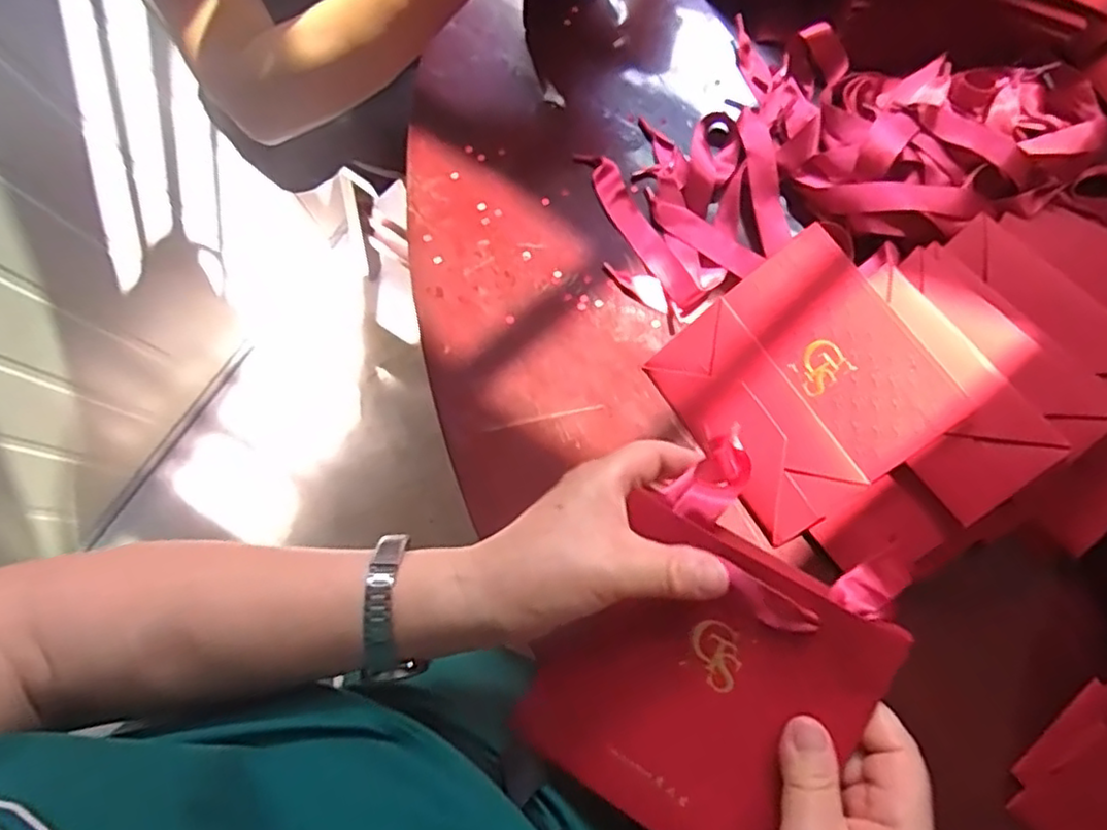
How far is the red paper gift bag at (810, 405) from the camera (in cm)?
40.5
